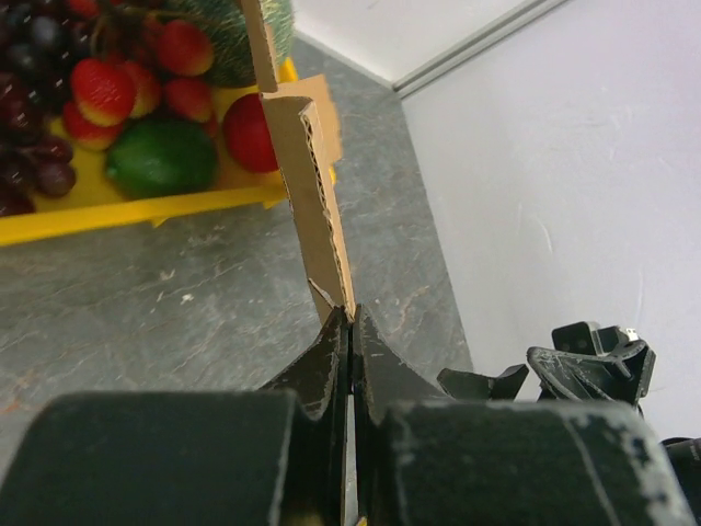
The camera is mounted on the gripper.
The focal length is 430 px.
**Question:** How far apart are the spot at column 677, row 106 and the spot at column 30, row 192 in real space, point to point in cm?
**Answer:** 75.3 centimeters.

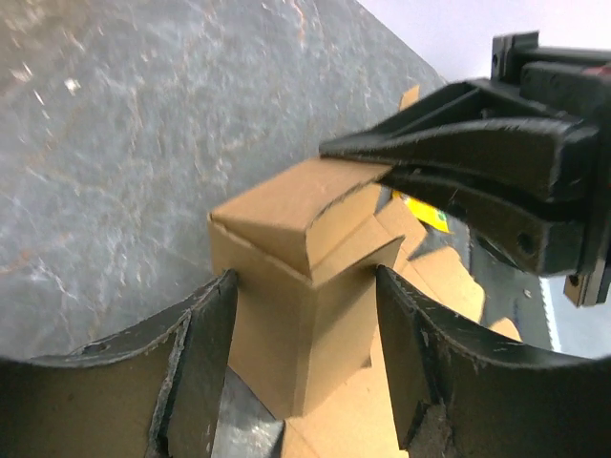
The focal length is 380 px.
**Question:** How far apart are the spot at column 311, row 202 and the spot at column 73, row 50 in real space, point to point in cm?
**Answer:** 22.1 centimeters.

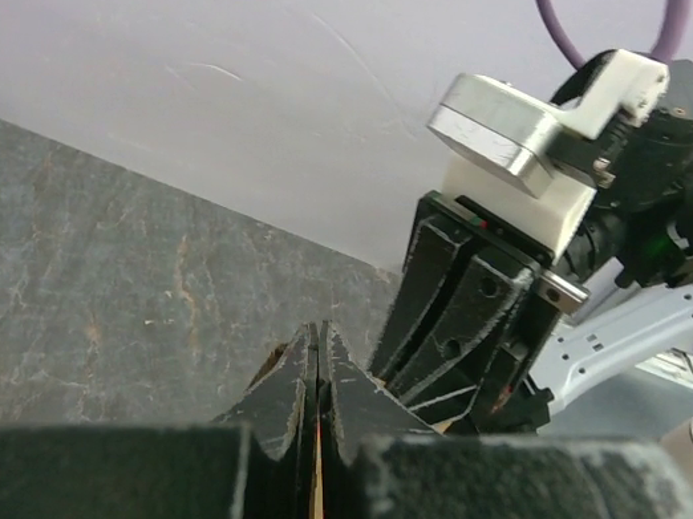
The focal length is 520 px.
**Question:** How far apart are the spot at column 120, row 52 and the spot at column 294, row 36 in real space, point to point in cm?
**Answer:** 22.8 centimeters.

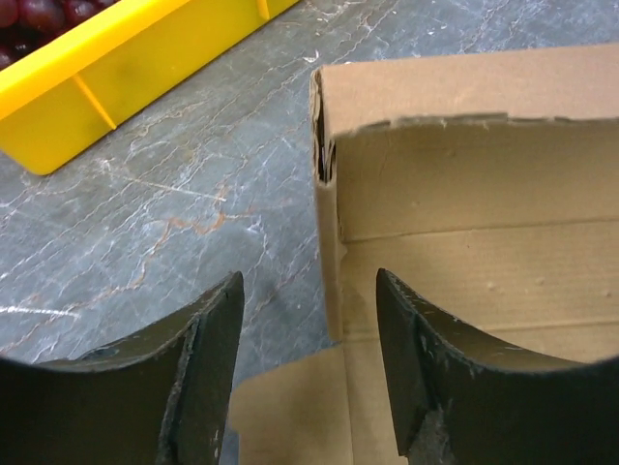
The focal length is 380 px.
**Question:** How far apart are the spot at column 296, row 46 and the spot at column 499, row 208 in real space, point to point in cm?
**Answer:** 17.2 centimeters.

